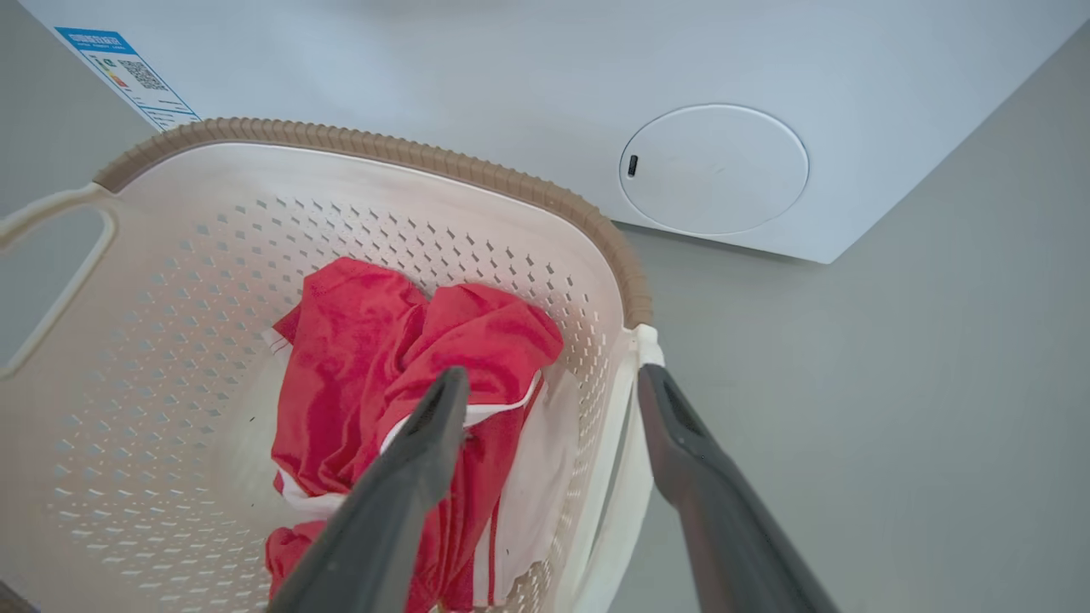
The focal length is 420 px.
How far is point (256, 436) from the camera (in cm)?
29.2
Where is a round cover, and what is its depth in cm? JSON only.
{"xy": [714, 169], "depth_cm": 22.7}
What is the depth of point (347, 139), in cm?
18.8
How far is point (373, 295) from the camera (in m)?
0.26
